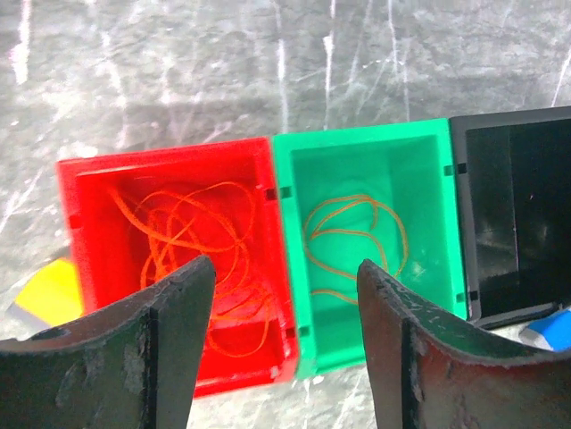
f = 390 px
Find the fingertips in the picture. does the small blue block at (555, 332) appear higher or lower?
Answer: Lower.
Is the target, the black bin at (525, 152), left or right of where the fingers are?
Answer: right
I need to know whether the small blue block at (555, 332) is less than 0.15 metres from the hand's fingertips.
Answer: No.
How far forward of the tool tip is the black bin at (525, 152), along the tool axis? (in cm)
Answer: 17.7
